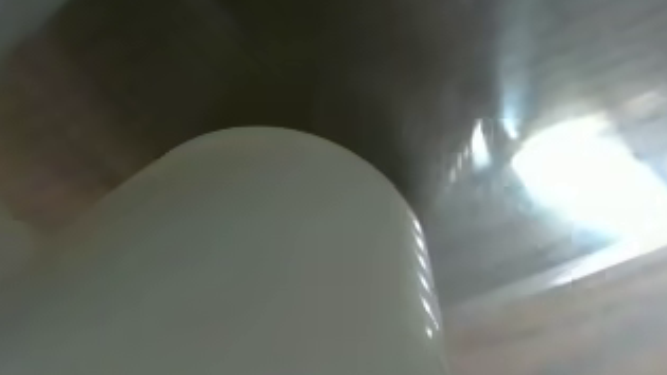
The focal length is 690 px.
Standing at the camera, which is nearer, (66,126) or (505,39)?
(505,39)

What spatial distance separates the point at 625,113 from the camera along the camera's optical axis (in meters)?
0.116

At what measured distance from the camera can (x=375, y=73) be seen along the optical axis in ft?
0.399

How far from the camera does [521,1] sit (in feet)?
0.359

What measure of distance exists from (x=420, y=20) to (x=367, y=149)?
2.7cm

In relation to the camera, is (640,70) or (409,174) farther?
(409,174)

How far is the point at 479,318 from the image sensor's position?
0.148 metres

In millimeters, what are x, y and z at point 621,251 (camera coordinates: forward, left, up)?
(132, -58, -13)

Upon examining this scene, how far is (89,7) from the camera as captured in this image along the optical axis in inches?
4.97

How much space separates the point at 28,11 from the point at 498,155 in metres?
0.085

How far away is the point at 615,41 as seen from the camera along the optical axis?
0.360ft

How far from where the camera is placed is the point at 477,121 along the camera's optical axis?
0.403ft

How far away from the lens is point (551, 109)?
11.8 centimetres

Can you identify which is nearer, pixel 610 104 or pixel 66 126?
pixel 610 104

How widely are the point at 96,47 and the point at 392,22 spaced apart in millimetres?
54

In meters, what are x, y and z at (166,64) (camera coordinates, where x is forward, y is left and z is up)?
(0.130, 0.029, 0.022)

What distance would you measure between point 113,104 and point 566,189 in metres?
0.087

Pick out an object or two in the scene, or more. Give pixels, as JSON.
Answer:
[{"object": "white cup", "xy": [246, 342]}]
